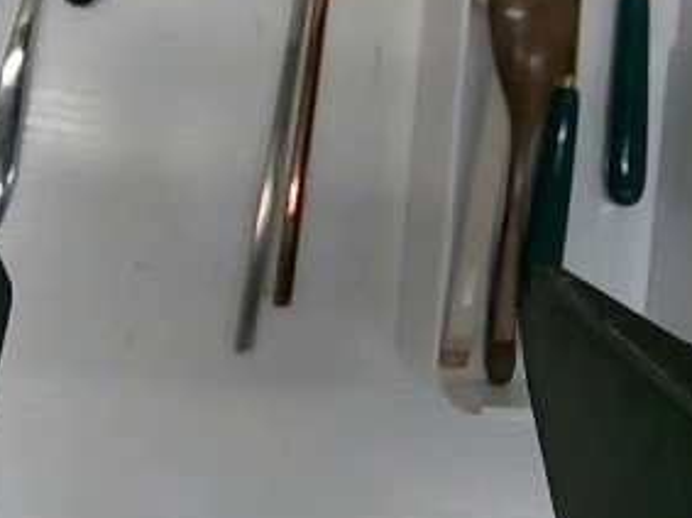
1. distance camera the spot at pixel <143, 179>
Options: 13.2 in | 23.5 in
13.2 in
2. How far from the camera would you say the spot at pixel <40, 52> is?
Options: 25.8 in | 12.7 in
12.7 in
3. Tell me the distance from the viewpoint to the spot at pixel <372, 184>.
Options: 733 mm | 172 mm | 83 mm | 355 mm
355 mm
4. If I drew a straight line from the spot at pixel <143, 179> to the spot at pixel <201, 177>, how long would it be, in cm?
2.1 cm.
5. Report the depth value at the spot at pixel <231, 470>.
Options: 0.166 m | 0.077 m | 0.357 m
0.357 m
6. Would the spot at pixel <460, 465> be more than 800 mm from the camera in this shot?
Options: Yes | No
No
